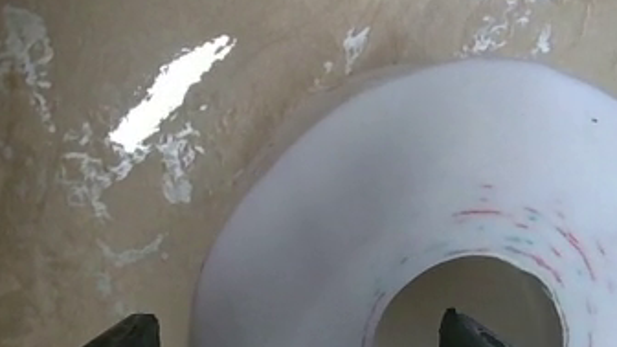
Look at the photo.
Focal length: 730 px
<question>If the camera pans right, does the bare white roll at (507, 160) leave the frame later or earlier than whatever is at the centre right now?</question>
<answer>later</answer>
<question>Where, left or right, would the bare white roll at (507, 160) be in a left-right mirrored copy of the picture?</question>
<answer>left</answer>
